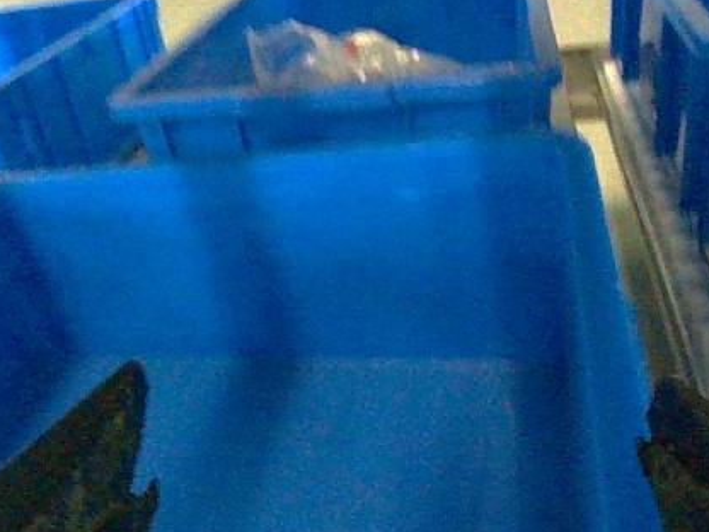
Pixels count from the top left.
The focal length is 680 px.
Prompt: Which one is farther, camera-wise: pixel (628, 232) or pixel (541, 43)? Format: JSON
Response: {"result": "pixel (628, 232)"}

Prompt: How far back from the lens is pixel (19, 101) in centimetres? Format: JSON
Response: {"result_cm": 67.1}

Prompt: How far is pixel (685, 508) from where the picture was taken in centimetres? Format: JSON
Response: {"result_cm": 9.1}

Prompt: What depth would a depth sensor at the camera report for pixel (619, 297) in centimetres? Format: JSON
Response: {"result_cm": 26.7}

